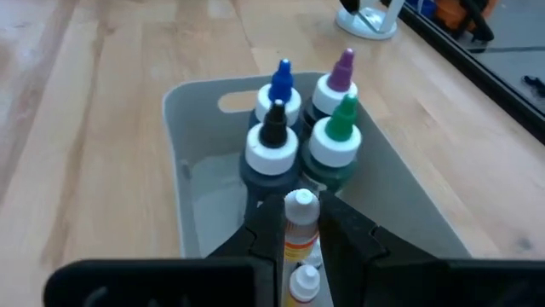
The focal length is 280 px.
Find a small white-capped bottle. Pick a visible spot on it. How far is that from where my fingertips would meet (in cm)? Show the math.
Where the fingertips would meet: pixel (300, 202), depth ≈ 10.9 cm
Small white-capped bottle: pixel (305, 275), depth ≈ 15.4 cm
Ahead = object depth - fingertip depth = 15.4 - 10.9 = 4.5 cm
Right of the fingertips ≈ 0.7 cm
Down from the fingertips ≈ 4.9 cm
Straight-line distance = √(ahead² + right² + down²) = √(4.5² + 0.7² + 4.9²) = 6.7 cm
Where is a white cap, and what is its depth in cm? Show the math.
Position in the image: (334, 153)
Opposite edges: (311, 135), (357, 151)
Apparent span = √((357 - 311)² + (151 - 135)²) = 49 px
Physical span ≈ 2.7 cm
Depth = focal length × physical span / apparent span = 280 × 2.7 / 49 = 15.4 cm
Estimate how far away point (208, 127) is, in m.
0.23
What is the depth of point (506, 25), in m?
2.66
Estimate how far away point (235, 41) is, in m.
0.39
